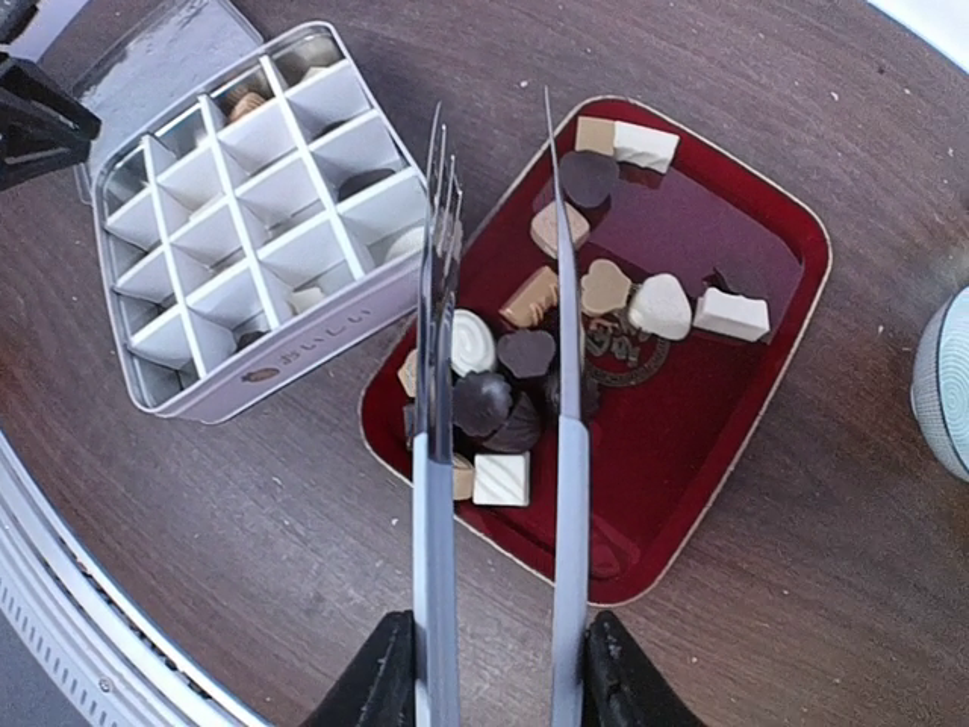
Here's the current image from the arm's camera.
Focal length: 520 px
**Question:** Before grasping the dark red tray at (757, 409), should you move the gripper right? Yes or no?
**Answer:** Yes

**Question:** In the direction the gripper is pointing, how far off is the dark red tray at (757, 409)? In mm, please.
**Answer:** It's 135 mm.

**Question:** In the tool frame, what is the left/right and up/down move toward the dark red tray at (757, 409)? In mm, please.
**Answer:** Move the gripper 127 mm right and 26 mm down.

